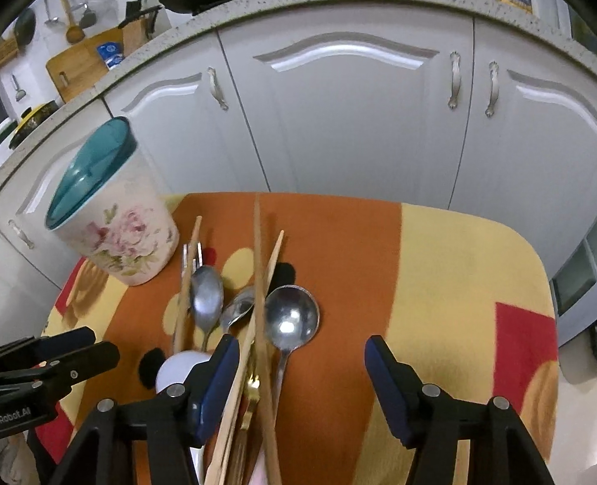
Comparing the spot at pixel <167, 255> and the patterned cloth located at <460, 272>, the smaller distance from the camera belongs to the patterned cloth located at <460, 272>.
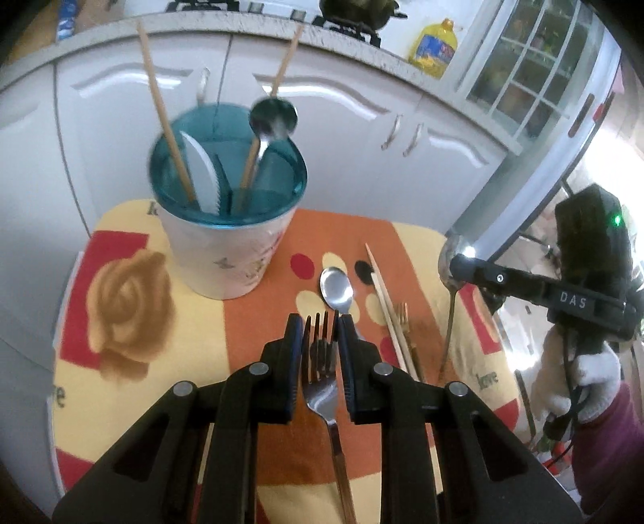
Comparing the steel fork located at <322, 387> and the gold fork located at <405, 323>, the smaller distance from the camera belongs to the steel fork.
